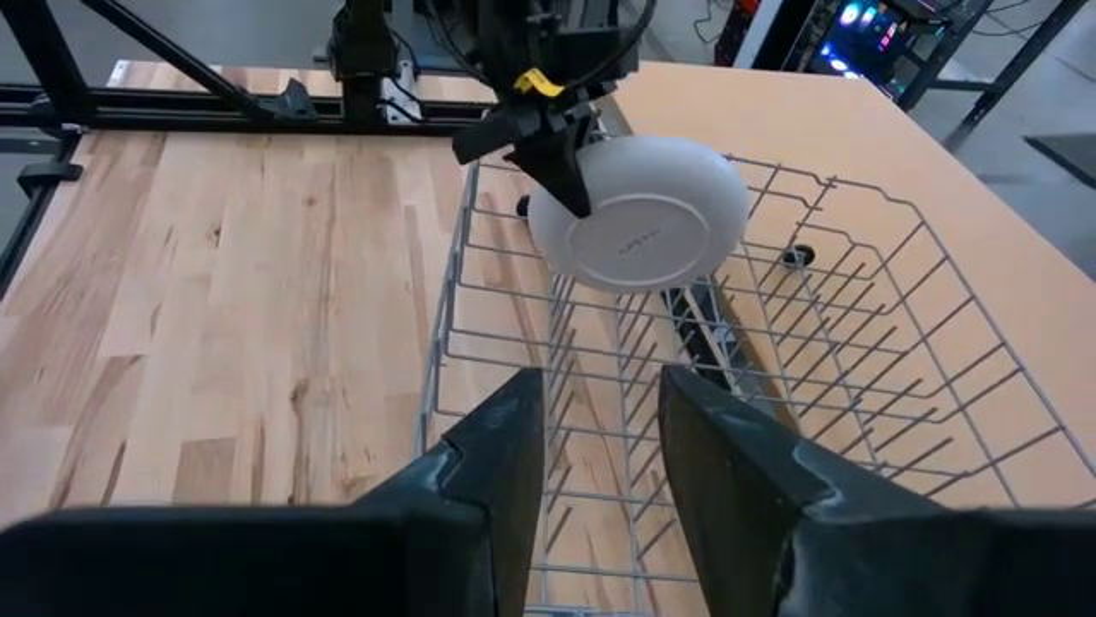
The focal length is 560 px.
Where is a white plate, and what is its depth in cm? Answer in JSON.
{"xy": [643, 216], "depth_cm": 46.2}
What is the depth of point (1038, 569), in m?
0.034
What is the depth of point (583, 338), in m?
0.666
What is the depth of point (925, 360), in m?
0.739
